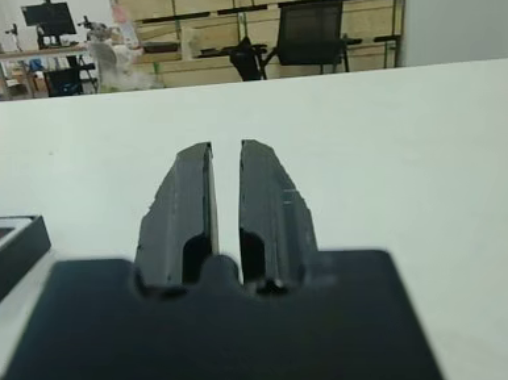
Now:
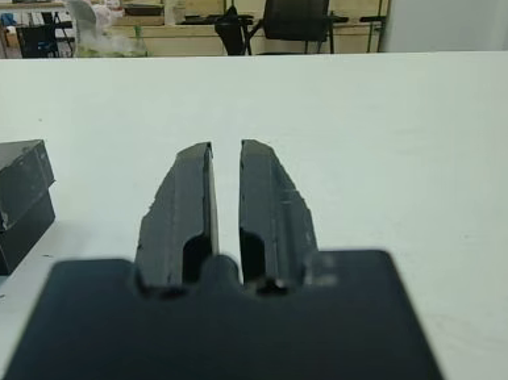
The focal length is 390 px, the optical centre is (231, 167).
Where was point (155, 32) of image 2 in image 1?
[173, 67]
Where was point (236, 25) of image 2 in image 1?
[250, 54]
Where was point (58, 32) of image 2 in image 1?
[83, 73]
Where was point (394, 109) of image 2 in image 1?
[404, 122]
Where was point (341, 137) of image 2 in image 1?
[348, 152]
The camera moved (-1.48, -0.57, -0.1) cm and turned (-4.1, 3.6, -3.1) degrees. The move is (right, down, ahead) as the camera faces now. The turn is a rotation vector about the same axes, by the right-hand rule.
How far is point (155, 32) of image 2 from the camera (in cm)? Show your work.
Match in image 1: (173, 67)
Lens distortion: small
Without the rotation = (173, 67) rotated by (4.1, -3.6, 3.1) degrees = (153, 32)
Parallax in x = 153 - 155 = -2 px, too small to triangulate
Depth: about 281.9 cm
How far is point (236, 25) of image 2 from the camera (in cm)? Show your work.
Match in image 1: (250, 54)
Lens distortion: small
Without the rotation = (250, 54) rotated by (4.1, -3.6, 3.1) degrees = (233, 24)
Parallax in x = 233 - 236 = -3 px, too small to triangulate
Depth: about 251.3 cm
